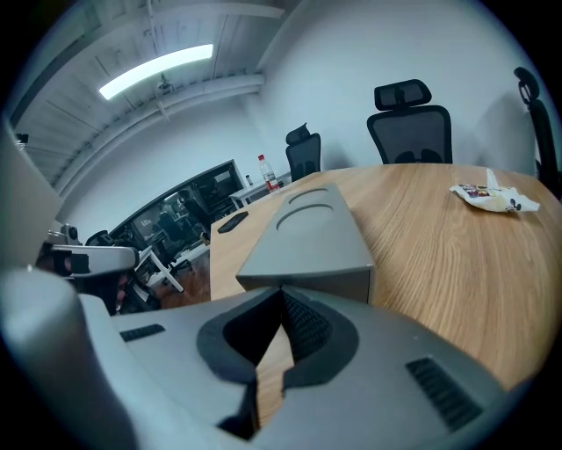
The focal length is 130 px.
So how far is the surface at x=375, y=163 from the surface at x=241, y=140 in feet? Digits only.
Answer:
7.7
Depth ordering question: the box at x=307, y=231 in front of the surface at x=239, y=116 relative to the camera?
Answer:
Yes
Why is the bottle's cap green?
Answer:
The bottle's cap is red, not green.
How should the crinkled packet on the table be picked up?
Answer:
Pinch it gently by an edge.
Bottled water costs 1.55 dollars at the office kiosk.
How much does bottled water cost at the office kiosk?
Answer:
1.55 dollars
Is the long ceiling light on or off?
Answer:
It is on.
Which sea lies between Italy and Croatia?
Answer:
The Adriatic Sea lies between Italy and Croatia.
